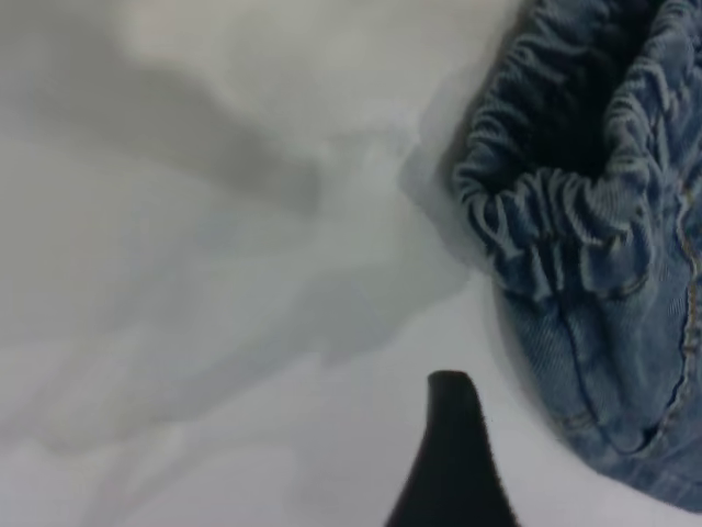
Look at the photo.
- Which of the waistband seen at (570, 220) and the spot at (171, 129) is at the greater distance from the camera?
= waistband seen at (570, 220)
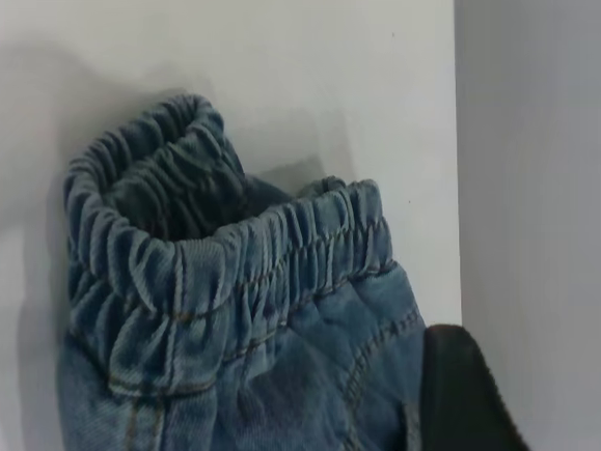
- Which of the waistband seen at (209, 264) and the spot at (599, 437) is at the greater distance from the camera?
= waistband seen at (209, 264)
